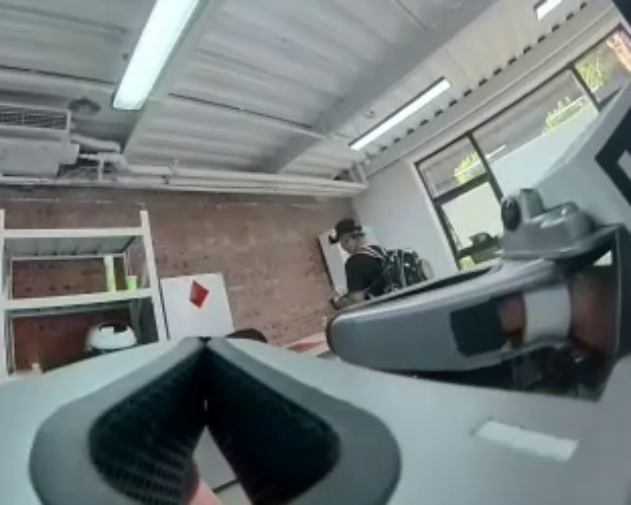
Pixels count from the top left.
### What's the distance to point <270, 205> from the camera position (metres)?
3.90

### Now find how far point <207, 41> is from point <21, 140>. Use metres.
1.53

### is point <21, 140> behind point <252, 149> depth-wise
No

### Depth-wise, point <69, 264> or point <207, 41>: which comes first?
point <207, 41>

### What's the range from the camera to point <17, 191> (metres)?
1.69

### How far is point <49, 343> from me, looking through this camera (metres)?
1.69

